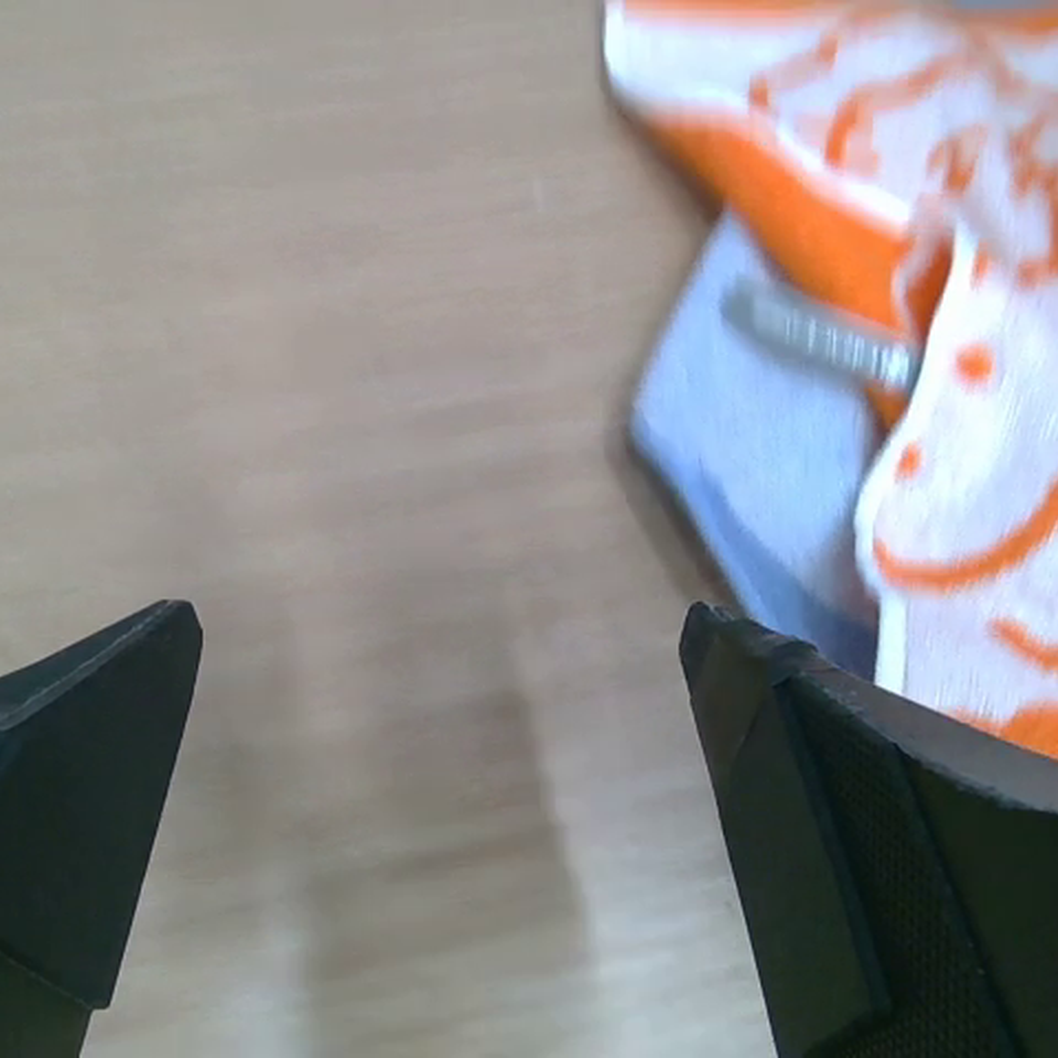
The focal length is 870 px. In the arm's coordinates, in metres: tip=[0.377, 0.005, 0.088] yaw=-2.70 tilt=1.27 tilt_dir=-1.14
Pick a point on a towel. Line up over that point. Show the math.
Towel: pixel (942, 170)
Spot straight below the gripper: (428, 719)
Offset right in the picture ≈ 0.164 m
Offset up in the picture ≈ 0.177 m
Picture right, in the arm's axes = (cos(yaw), sin(yaw)) = (cos(-2.70), sin(-2.70)) = (-0.904, -0.427)
Picture up, in the arm's axes = (-sin(yaw), cos(yaw)) = (0.427, -0.904)
Move = offset right × picture right + offset up × picture up = 0.164 × (-0.904, -0.427) + 0.177 × (0.427, -0.904) = (-0.073, -0.230) m
Goal = tip + move = (0.377, 0.005) + (-0.073, -0.230) = (0.304, -0.225) m
Length of the move = √((-0.073)² + (-0.230)²) = 0.241 m
Lined up before the move (within 0.02 m)? 0.241 ≥ 0.02, so no
